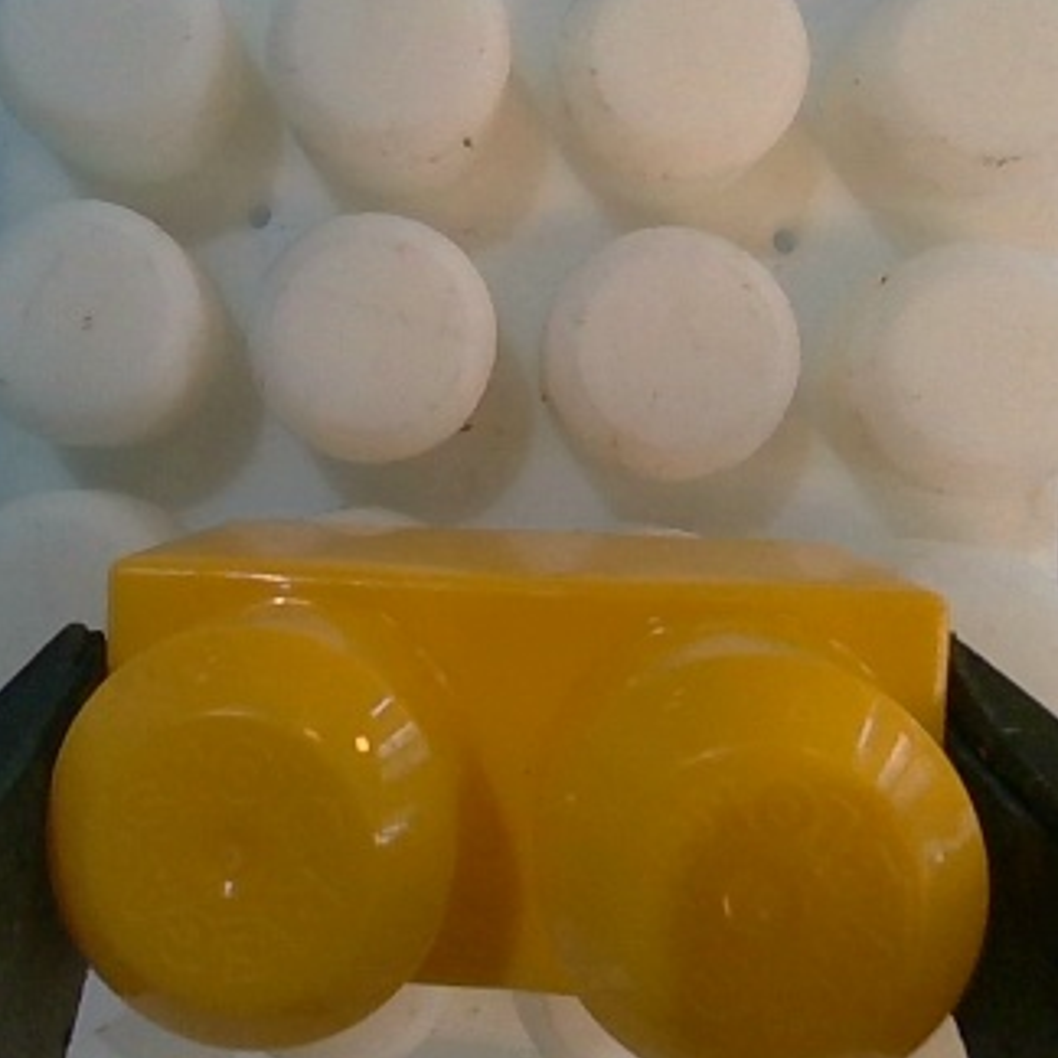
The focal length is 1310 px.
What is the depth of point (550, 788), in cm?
8.3
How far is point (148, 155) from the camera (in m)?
0.143
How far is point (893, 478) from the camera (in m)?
0.135
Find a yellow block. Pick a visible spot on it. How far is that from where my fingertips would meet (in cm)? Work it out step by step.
Where the fingertips would meet: pixel (492, 676), depth: about 10.2 cm
Yellow block: pixel (625, 772), depth: about 7.7 cm
Forward = object depth - fingertip depth = 7.7 - 10.2 = -2.5 cm
Right of the fingertips: about 0.6 cm
Down from the fingertips: about 0.1 cm
Straight-line distance = sqrt(forward^2 + right^2 + down^2) = sqrt((-2.5)^2 + 0.6^2 + 0.1^2) = 2.6 cm
